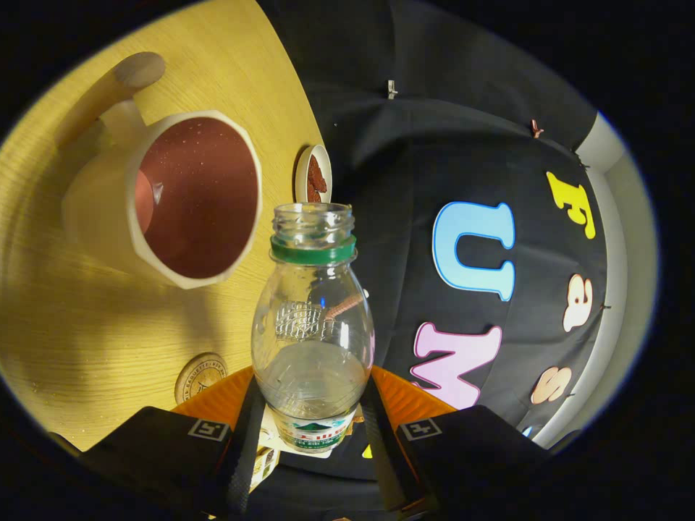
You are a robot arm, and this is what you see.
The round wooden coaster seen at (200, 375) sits 18.7 centimetres from the camera.
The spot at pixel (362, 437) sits 55.9 centimetres from the camera.
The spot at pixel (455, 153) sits 70.6 centimetres from the camera.
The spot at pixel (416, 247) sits 64.5 centimetres from the camera.
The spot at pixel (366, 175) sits 73.9 centimetres from the camera.
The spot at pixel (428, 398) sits 9.2 centimetres from the camera.
